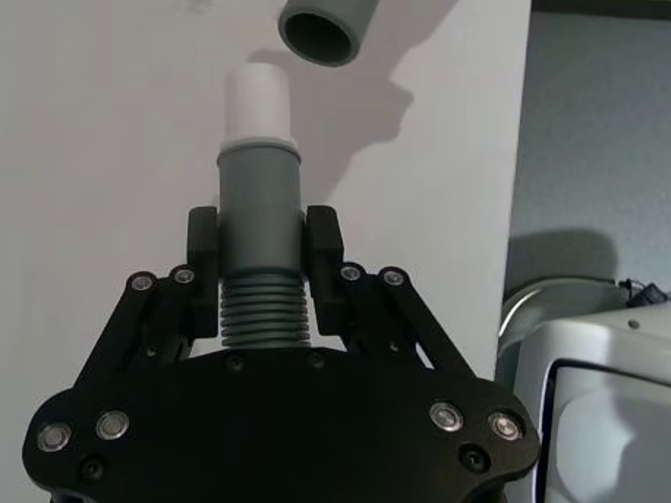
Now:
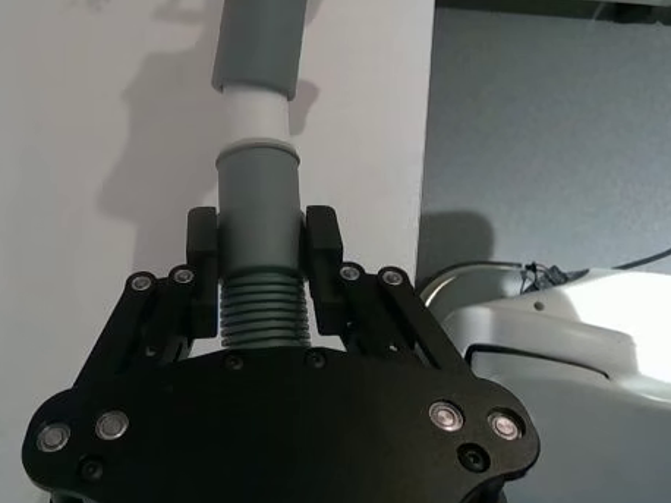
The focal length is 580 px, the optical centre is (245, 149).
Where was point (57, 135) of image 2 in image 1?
[163, 132]
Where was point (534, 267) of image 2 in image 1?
[628, 284]
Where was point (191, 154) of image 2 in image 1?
hidden
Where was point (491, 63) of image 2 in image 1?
[588, 69]
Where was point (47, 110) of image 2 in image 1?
[154, 109]
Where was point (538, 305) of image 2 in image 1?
[632, 323]
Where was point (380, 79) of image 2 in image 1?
[473, 86]
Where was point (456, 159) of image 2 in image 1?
[546, 167]
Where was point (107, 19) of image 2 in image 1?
[209, 25]
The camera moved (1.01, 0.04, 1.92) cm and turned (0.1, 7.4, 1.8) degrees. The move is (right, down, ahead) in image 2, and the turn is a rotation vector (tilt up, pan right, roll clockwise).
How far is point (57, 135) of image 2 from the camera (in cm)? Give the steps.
In image 1: (163, 132)
Lens distortion: small
With the camera's turn undone = (163, 132) rotated by (-0.1, -7.4, -1.8) degrees = (84, 136)
Parallax in x = 84 - 57 = 27 px
Pixels from centre = 84 - 245 = -161 px
Depth = (focal length * move right - pixels from centre * move ahead) / parallax = (580 * 1.01 - (-161) * 1.92) / 27 = (585.8 - (-309.12)) / 27 = 894.92 / 27 = 33.1 cm
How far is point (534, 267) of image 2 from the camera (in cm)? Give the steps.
In image 1: (628, 284)
Lens distortion: small
With the camera's turn undone = (628, 284) rotated by (-0.1, -7.4, -1.8) degrees = (532, 265)
Parallax in x = 532 - 534 = -2 px, too small to triangulate
Depth ~ 77.0 cm
